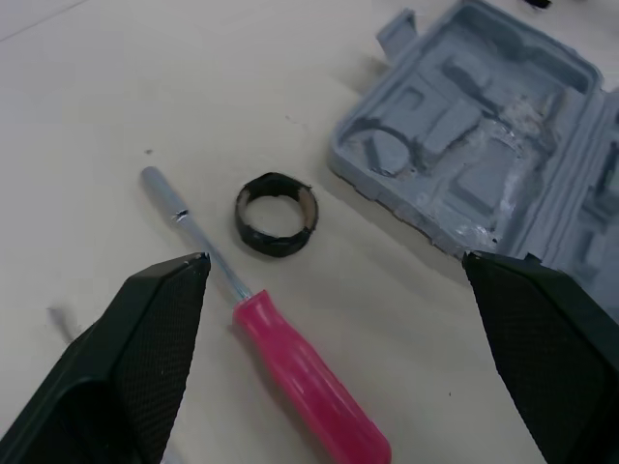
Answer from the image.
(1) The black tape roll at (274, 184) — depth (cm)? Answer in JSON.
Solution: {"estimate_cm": 19}
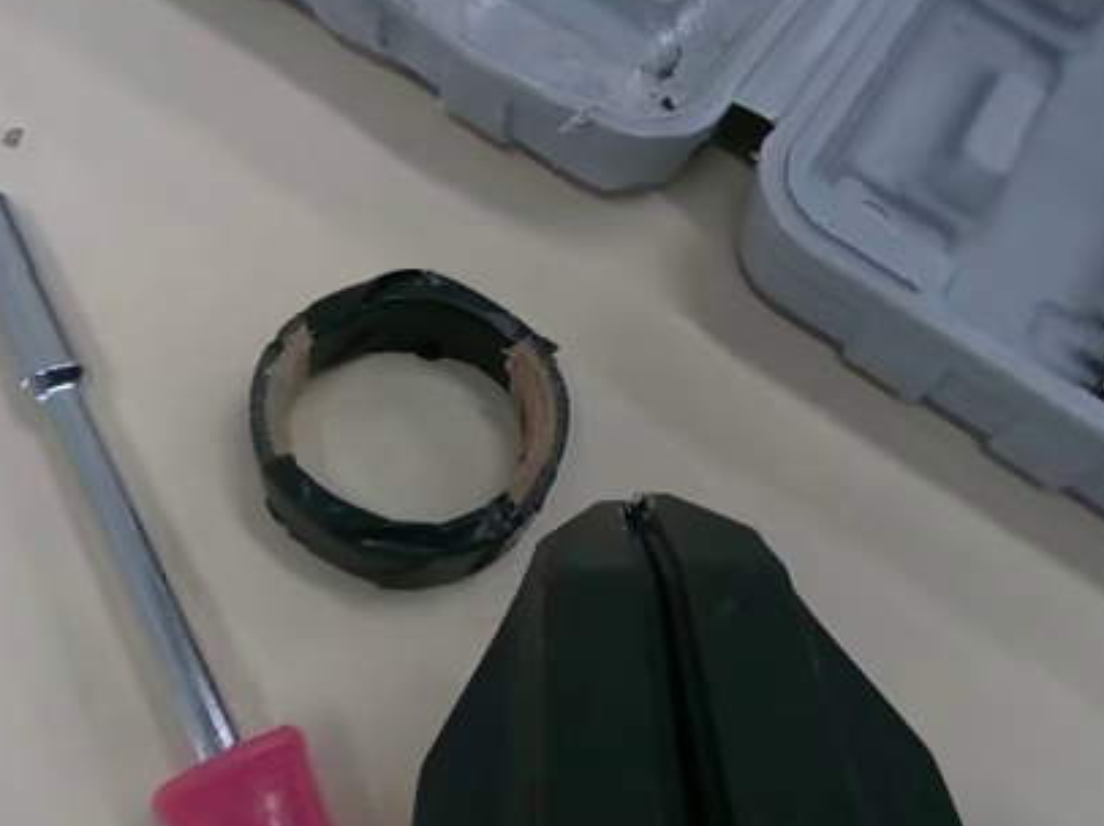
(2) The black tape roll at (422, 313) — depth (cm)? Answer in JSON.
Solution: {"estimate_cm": 15}
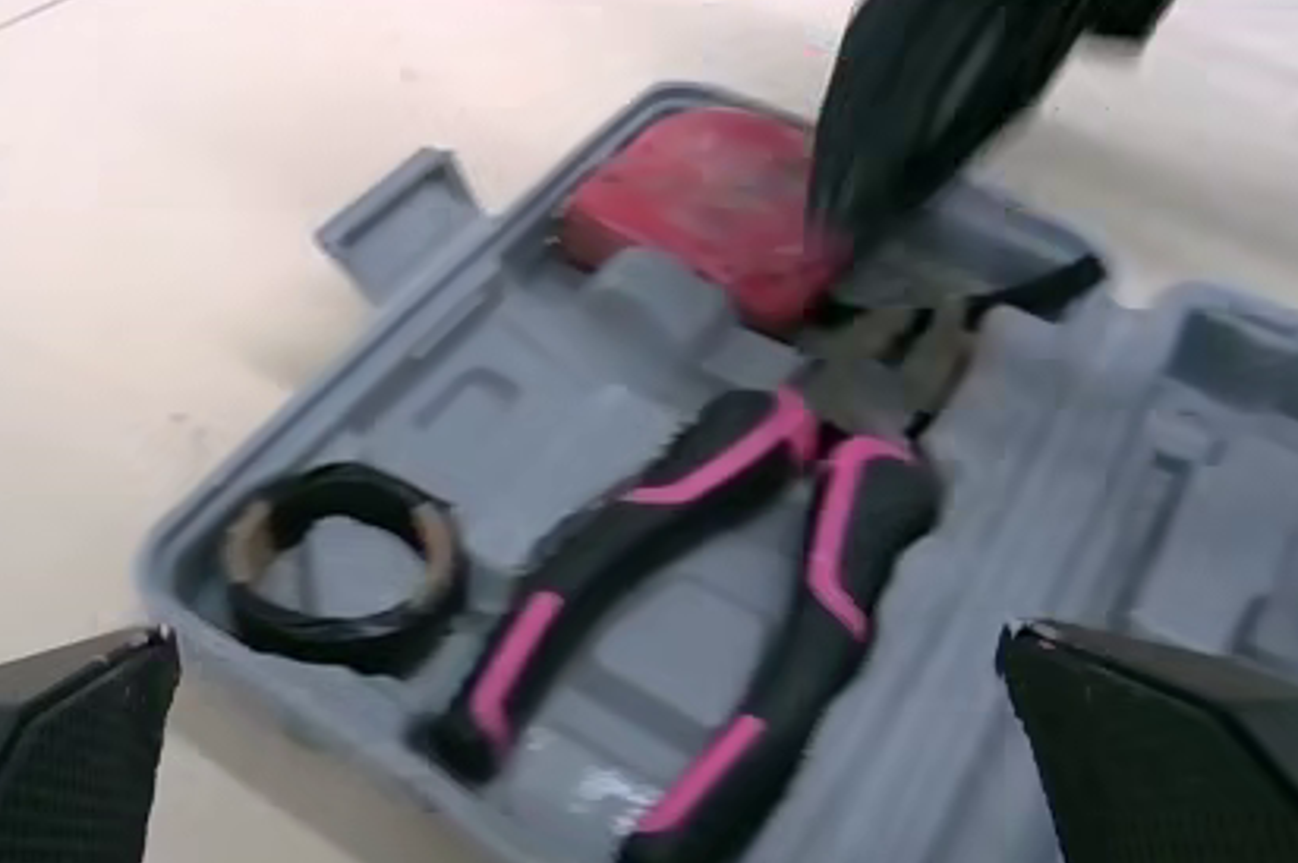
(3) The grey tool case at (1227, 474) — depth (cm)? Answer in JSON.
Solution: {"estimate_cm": 24}
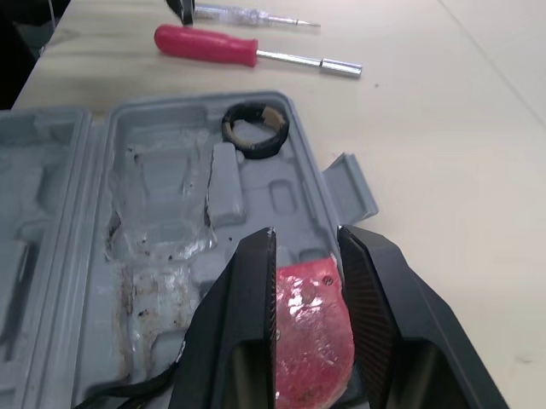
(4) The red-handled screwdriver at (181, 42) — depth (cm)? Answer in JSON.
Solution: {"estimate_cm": 28}
